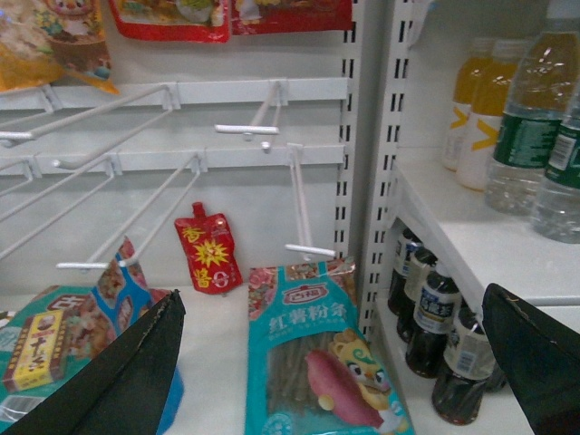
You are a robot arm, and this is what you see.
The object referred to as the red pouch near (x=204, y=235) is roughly 172mm long.
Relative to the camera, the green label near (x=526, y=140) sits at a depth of 385mm.
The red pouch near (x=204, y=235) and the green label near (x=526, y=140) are 493mm apart.
